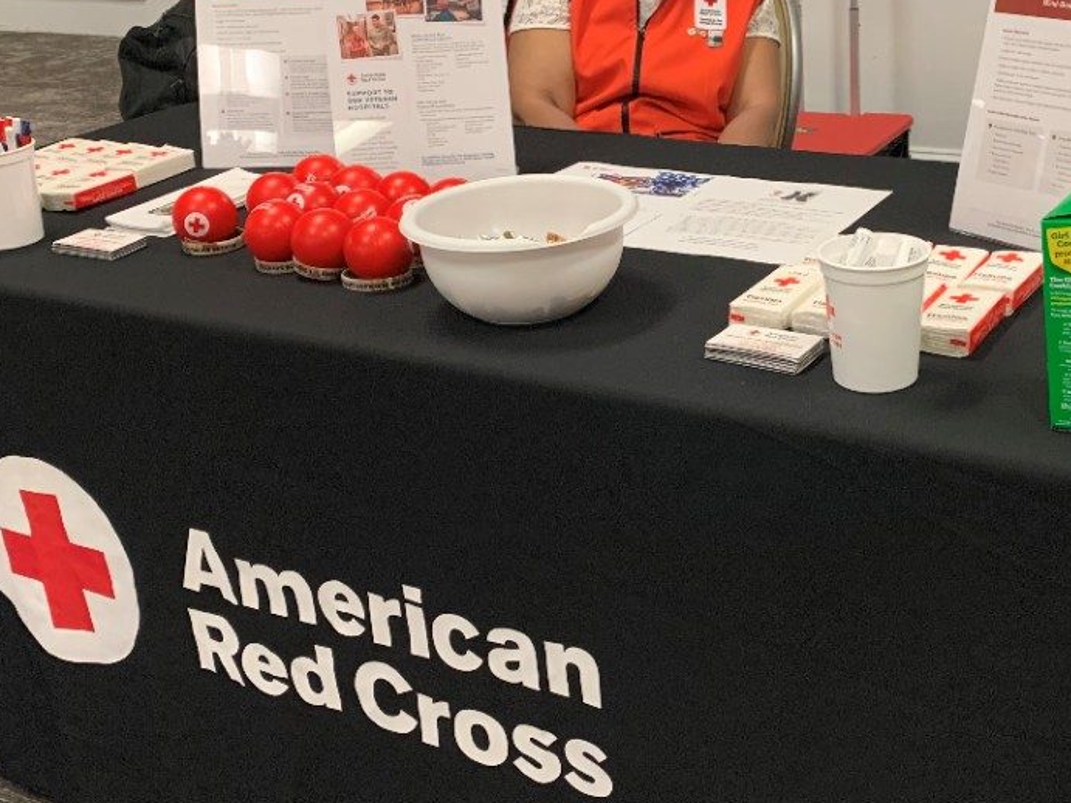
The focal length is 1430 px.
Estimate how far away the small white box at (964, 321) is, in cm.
112.2
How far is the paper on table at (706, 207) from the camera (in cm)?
148.6
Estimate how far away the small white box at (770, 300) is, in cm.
116.9
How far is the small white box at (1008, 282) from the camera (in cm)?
122.4
